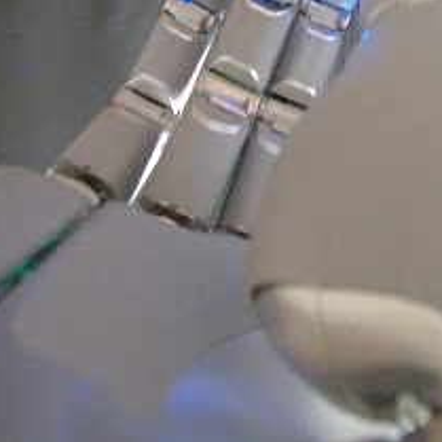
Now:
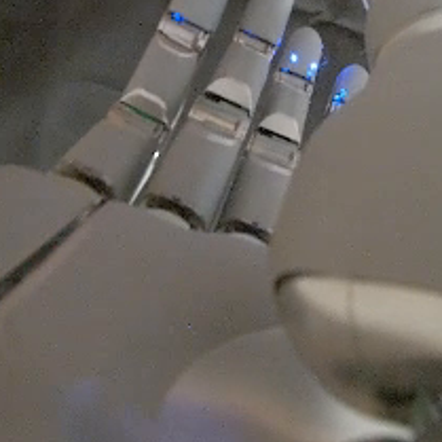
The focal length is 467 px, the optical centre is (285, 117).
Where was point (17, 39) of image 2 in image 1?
out of view
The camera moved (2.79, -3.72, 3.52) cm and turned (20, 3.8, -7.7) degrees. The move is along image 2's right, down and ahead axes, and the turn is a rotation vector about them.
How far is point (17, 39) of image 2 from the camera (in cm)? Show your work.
In image 1: out of view, so can't triangulate
Estimated depth ≈ 31.7 cm
